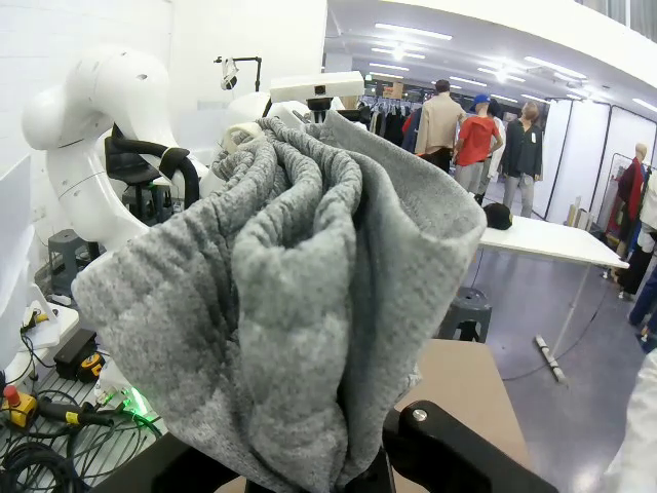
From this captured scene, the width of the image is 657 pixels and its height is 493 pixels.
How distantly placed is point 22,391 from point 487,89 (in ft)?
24.824

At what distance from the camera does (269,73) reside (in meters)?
3.596

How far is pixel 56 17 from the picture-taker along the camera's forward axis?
5.830ft

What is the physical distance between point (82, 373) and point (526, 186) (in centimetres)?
452.5

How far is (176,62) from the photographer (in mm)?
3487

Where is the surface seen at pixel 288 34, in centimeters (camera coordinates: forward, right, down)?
(340.8, -41.7, -234.6)

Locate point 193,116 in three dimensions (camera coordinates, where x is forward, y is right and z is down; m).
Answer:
(3.786, -1.519, -1.585)

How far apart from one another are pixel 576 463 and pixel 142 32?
15.435 feet

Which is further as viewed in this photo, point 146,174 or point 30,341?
point 146,174

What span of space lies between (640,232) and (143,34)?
5319 millimetres

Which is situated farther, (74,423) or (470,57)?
(470,57)

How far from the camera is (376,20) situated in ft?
13.271

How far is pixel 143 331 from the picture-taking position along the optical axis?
75mm

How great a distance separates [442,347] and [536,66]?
5453mm

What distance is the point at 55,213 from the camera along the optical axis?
2477 millimetres

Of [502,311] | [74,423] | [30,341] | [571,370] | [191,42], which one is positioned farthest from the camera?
[191,42]

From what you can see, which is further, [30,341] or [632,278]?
[632,278]

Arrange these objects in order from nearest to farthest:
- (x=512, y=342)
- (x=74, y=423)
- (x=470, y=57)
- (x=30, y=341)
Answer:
(x=74, y=423) < (x=30, y=341) < (x=512, y=342) < (x=470, y=57)

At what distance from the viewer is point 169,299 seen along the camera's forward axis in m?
0.077

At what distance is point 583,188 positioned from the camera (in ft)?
14.415

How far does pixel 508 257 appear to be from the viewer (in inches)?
150.29

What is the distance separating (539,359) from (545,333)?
39.2 centimetres

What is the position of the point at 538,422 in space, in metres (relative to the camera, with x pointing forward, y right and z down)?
(1.640, 1.129, 0.887)
